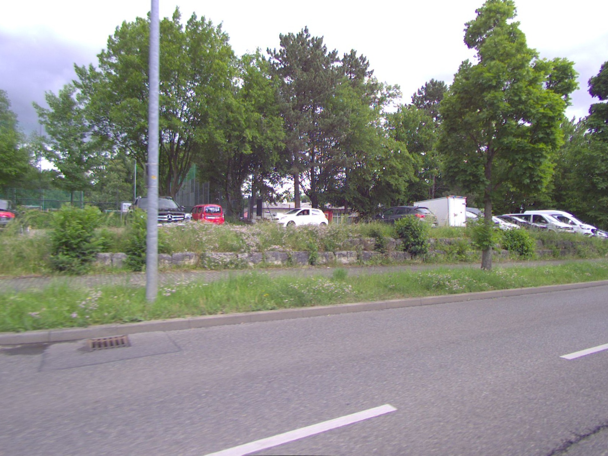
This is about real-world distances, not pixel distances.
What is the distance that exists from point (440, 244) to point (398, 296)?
31.4ft

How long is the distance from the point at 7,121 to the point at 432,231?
90.9ft

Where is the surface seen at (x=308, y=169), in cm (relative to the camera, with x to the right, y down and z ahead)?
(37, -508, 3391)

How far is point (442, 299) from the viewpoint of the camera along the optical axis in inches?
329

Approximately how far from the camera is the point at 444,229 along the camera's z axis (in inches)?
702

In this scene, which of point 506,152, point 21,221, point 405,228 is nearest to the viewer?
point 21,221

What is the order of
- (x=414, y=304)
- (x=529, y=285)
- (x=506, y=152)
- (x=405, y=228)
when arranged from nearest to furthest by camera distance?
1. (x=414, y=304)
2. (x=529, y=285)
3. (x=506, y=152)
4. (x=405, y=228)

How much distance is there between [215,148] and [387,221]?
17211mm

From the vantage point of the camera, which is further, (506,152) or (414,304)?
(506,152)

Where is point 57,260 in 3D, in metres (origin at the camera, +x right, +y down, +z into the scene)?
(-5.72, 0.74, 8.51)

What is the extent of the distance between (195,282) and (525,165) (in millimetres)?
9268

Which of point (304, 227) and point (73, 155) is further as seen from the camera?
point (73, 155)

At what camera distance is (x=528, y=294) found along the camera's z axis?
953 cm

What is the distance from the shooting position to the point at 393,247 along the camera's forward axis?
14912 millimetres

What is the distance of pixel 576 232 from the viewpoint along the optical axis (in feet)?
83.5

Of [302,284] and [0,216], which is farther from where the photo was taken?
[0,216]

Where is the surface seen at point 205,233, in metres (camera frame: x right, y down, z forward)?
(-3.06, 0.15, 11.44)

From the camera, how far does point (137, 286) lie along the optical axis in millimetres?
6757

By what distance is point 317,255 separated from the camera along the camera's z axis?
12925mm

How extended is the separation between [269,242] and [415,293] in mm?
5390

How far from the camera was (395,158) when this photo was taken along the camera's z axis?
119ft

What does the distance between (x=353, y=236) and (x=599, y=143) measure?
48.0 ft

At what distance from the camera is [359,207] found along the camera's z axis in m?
35.9
